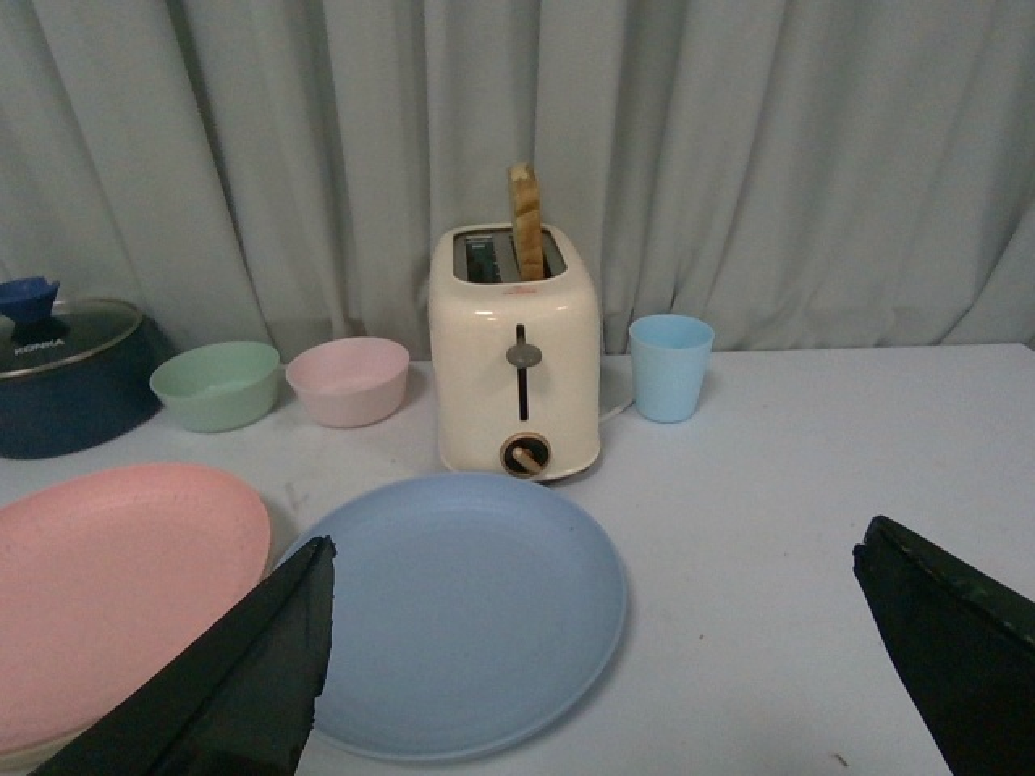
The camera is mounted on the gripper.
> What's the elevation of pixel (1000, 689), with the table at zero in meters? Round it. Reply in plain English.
Pixel (1000, 689) is 0.26 m above the table.
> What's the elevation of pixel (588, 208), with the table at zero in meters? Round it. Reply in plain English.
Relative to the table, the height of pixel (588, 208) is 0.18 m.
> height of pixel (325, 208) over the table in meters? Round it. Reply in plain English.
Measured up from the table, pixel (325, 208) is at 0.18 m.
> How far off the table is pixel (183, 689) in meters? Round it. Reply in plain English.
Measured up from the table, pixel (183, 689) is at 0.27 m.
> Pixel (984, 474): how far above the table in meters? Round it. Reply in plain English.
Pixel (984, 474) is 0.00 m above the table.
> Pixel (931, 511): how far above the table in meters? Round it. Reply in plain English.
Relative to the table, the height of pixel (931, 511) is 0.00 m.
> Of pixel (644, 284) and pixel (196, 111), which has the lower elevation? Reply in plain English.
The one that's lower is pixel (644, 284).
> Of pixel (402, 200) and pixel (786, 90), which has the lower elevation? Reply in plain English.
The one that's lower is pixel (402, 200).
